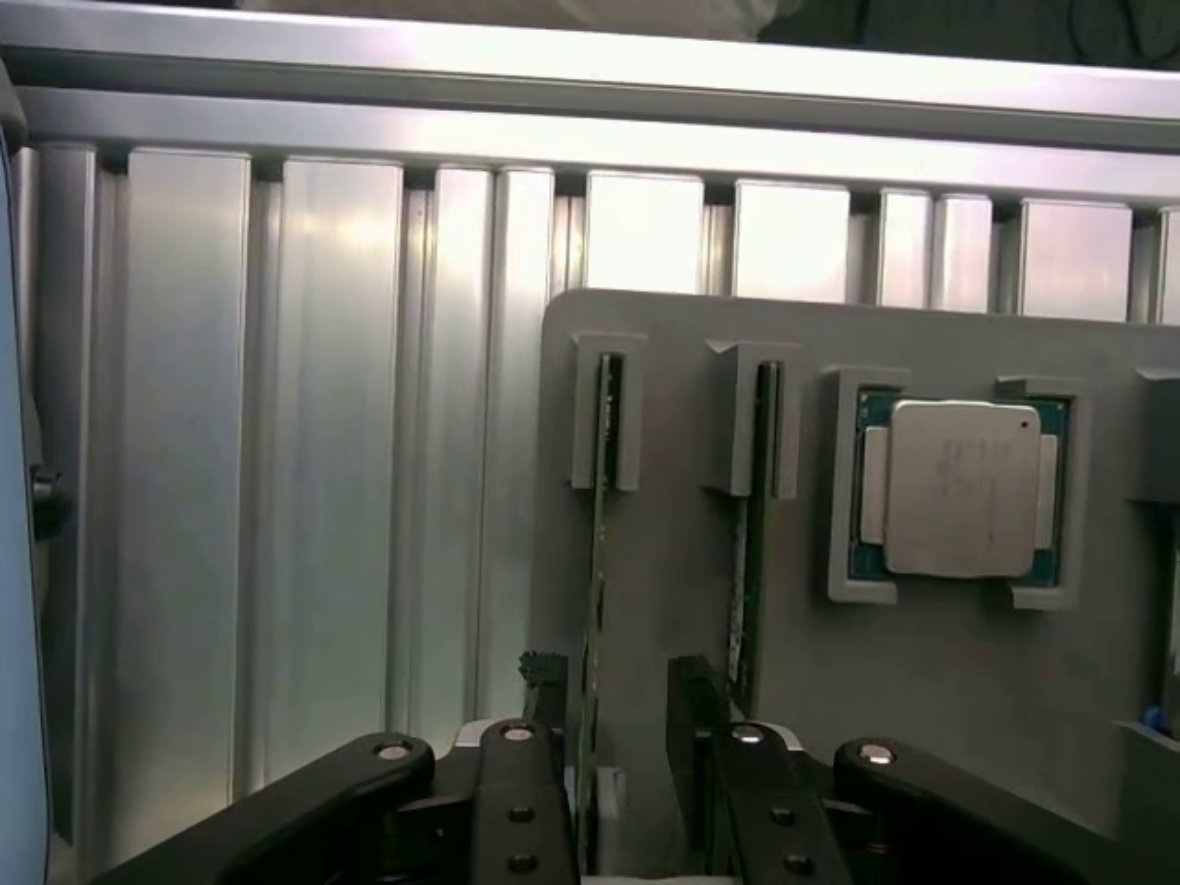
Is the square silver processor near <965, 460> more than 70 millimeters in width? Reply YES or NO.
NO
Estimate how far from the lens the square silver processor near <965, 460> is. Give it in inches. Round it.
7 inches
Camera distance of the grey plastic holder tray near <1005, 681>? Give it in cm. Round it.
19 centimeters
